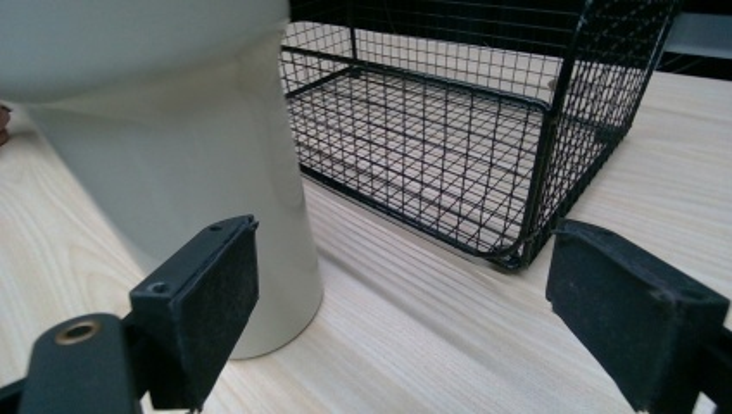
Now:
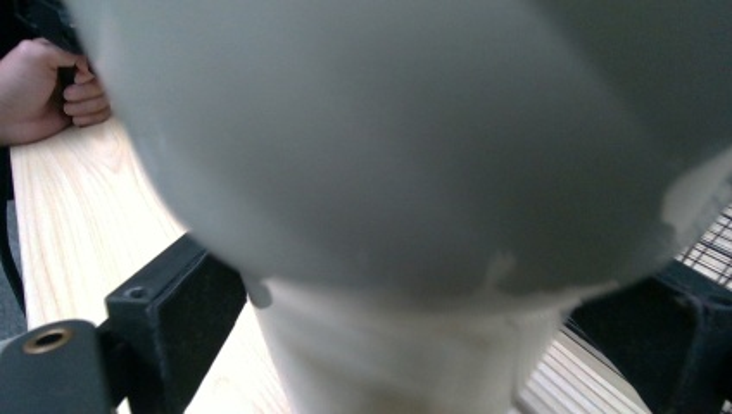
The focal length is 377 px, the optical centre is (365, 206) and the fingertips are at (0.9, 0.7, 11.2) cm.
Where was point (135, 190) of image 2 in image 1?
[38, 193]
